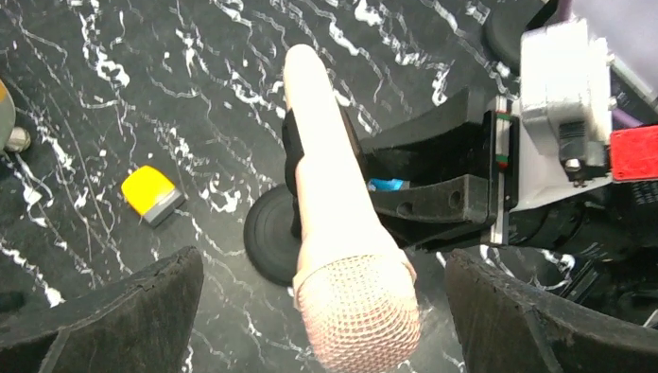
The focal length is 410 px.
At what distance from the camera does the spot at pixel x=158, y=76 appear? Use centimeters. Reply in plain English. The camera is separated from the spot at pixel x=158, y=76 by 47.3 centimeters.
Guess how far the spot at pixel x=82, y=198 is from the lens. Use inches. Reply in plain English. From the viewpoint of this photo, the spot at pixel x=82, y=198 is 16.5 inches away.
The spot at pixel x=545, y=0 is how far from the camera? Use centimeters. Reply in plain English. The spot at pixel x=545, y=0 appears at a camera distance of 59.2 centimeters.
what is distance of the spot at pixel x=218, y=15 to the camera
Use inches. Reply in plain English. The spot at pixel x=218, y=15 sits 20.0 inches from the camera.
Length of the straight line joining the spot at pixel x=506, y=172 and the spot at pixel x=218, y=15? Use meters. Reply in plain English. The vector from the spot at pixel x=506, y=172 to the spot at pixel x=218, y=15 has a length of 0.428 meters.
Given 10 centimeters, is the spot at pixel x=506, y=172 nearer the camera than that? no
